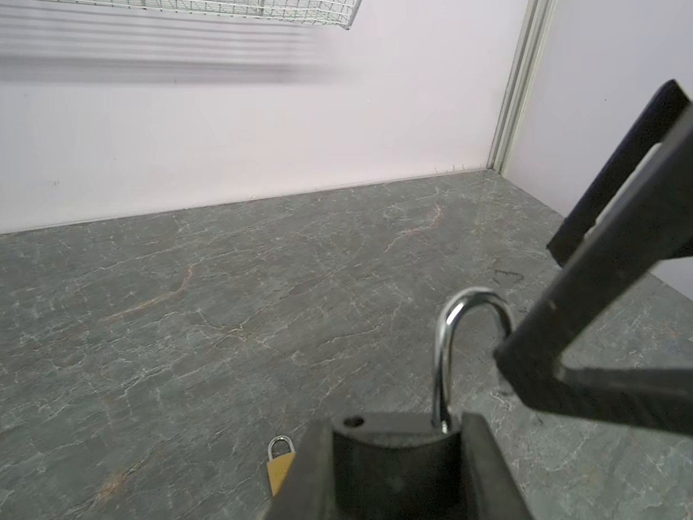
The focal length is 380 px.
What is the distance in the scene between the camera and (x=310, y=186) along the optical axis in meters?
0.688

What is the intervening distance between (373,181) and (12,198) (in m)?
0.523

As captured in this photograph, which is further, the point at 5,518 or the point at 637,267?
the point at 5,518

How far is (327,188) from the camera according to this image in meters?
0.699

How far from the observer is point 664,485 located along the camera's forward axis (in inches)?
12.03

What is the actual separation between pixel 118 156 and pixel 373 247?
1.219 ft

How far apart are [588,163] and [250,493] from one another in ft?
2.281

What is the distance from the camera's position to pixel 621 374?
0.257ft

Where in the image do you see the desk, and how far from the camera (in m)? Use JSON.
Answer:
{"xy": [134, 331], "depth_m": 0.411}

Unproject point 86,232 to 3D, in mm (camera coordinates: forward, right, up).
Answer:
(534, -331, 37)

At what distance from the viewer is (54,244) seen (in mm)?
512

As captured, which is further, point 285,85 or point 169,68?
point 285,85

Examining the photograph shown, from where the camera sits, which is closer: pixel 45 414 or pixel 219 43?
pixel 45 414

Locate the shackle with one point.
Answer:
[440, 355]

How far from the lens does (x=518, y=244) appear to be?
57.6cm

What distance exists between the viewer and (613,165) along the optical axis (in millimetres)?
139

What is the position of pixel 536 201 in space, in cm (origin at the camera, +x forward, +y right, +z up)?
(69.9, 37.5, 10.8)

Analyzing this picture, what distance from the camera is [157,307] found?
43.7cm

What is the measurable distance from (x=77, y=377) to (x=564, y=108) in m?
0.802

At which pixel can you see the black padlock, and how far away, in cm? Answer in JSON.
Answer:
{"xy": [394, 479], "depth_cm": 7.7}
